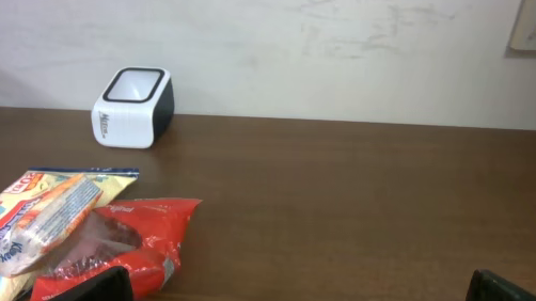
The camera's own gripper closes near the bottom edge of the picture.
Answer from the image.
In image terms, is the red snack packet at (128, 235) left of the end effector? Answer yes or no. Answer: yes
Estimate how far from the lens the red snack packet at (128, 235) is. (Unit: mm) Answer in a sentence. Answer: The depth is 297 mm.
